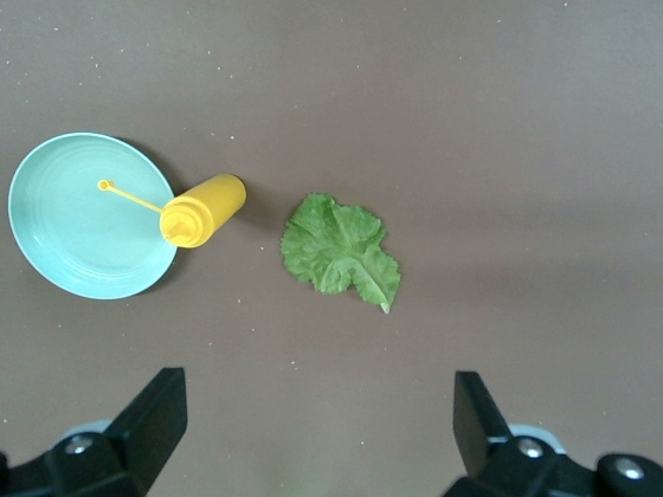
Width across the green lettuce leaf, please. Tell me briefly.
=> It's about 6 inches across.
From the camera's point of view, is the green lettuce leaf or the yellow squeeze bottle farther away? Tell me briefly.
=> That's the green lettuce leaf.
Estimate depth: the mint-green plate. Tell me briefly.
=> Around 22 inches.
